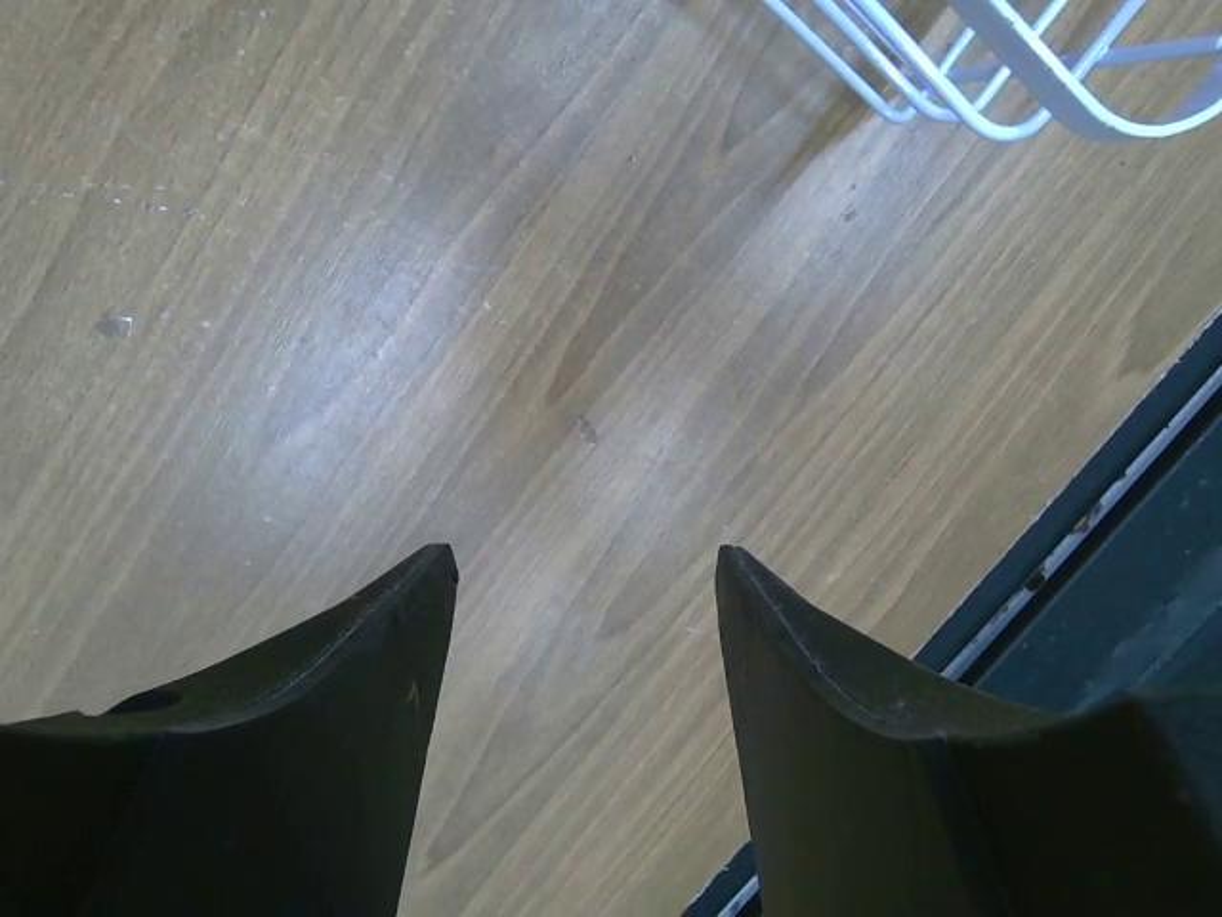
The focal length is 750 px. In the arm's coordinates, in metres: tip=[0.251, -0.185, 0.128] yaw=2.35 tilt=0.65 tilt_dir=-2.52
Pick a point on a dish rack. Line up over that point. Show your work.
Dish rack: at (1051, 71)
Spot straight below the gripper: (559, 447)
Offset right in the image: about 0.085 m
Offset up in the image: about 0.090 m
Image right, in the arm's axes = (cos(yaw), sin(yaw)) = (cos(2.35), sin(2.35)) = (-0.703, 0.711)
Image up, in the arm's axes = (-sin(yaw), cos(yaw)) = (-0.711, -0.703)
Move = offset right * image right + offset up * image up = 0.085 * (-0.703, 0.711) + 0.090 * (-0.711, -0.703) = (-0.124, -0.003) m
Goal = tip + move = (0.251, -0.185) + (-0.124, -0.003) = (0.127, -0.188) m
Distance to move = sqrt((-0.124)^2 + (-0.003)^2) = 0.124 m
Lined up already (within 0.02 m)? 0.124 >= 0.02, so no
